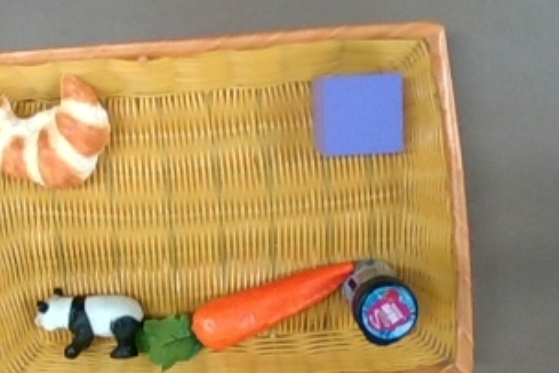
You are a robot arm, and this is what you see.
Question: The toy panda lands on which side, right or left, if the image is flipped top-to-bottom?
Answer: left

Question: If the carrot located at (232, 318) and the croissant swapped places, which one would move leftward in the picture, the croissant or the carrot?
Answer: the carrot

Question: If the robot clears objects from right to left in the image, which does it pick first, the croissant or the carrot?
Answer: the carrot

Question: Should a gripper that must stay clear of the purple block located at (359, 120) avoid moving left from the toy panda, as seen by the camera?
Answer: no

